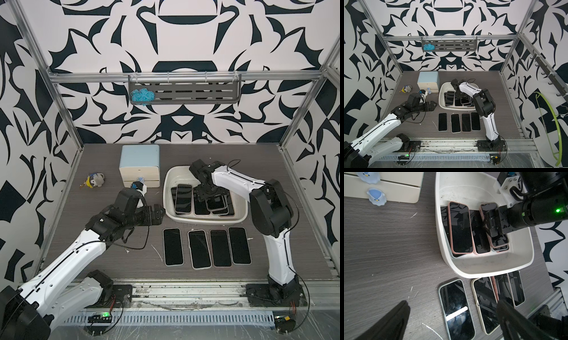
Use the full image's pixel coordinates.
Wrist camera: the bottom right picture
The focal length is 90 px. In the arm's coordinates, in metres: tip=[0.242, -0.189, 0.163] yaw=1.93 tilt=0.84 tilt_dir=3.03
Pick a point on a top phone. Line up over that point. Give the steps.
Top phone: at (488, 206)
Going straight down, the gripper lands at: (423, 291)
Offset right in the image ≈ 0.203 m
Offset up in the image ≈ 0.258 m
Image right, in the arm's axes = (cos(yaw), sin(yaw)) = (cos(1.93), sin(1.93)) = (-0.352, 0.936)
Image up, in the arm's axes = (-sin(yaw), cos(yaw)) = (-0.936, -0.352)
Move = offset right × image right + offset up × image up = 0.203 × (-0.352, 0.936) + 0.258 × (-0.936, -0.352) = (-0.313, 0.099) m
New position = tip + move = (0.242, -0.189) + (-0.313, 0.099) = (-0.071, -0.090) m
Length of the move = √((-0.313)² + 0.099²) = 0.328 m
Lined up already (within 0.02 m)? 0.328 ≥ 0.02, so no
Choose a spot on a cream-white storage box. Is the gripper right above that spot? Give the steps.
Cream-white storage box: at (488, 274)
Going straight down, the gripper lands at: (423, 291)
Offset right in the image ≈ 0.133 m
Offset up in the image ≈ 0.035 m
Image right, in the arm's axes = (cos(yaw), sin(yaw)) = (cos(1.93), sin(1.93)) = (-0.352, 0.936)
Image up, in the arm's axes = (-sin(yaw), cos(yaw)) = (-0.936, -0.352)
Move = offset right × image right + offset up × image up = 0.133 × (-0.352, 0.936) + 0.035 × (-0.936, -0.352) = (-0.080, 0.112) m
New position = tip + move = (0.242, -0.189) + (-0.080, 0.112) = (0.162, -0.077) m
Length of the move = √((-0.080)² + 0.112²) = 0.138 m
Lined up (within 0.02 m)? 0.138 ≥ 0.02, so no
